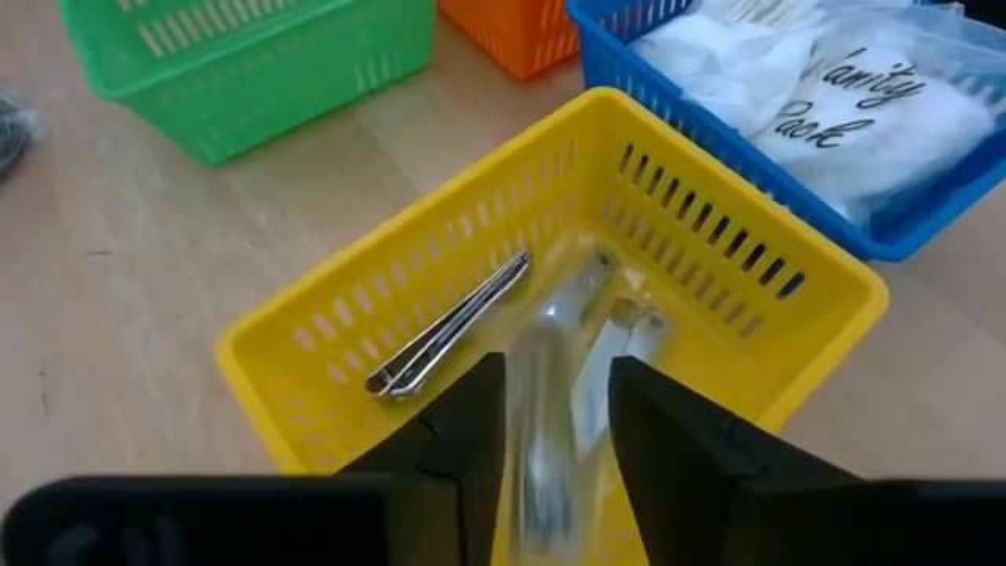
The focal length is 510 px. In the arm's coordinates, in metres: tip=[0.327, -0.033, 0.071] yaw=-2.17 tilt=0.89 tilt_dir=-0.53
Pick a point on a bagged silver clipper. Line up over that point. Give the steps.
Bagged silver clipper: pixel (554, 401)
Spot straight below the gripper: (553, 446)
Error right in the picture ≈ 0.001 m
Error up in the picture ≈ 0.015 m
Picture right, in the arm's axes = (cos(yaw), sin(yaw)) = (cos(-2.17), sin(-2.17)) = (-0.564, -0.826)
Picture up, in the arm's axes = (-sin(yaw), cos(yaw)) = (0.826, -0.564)
Move = error right × picture right + error up × picture up = 0.001 × (-0.564, -0.826) + 0.015 × (0.826, -0.564) = (0.012, -0.009) m
Goal = tip + move = (0.327, -0.033) + (0.012, -0.009) = (0.339, -0.042) m
Distance to move = √(0.012² + (-0.009)²) = 0.015 m
Lined up already (within 0.02 m)? 0.015 < 0.02, so yes
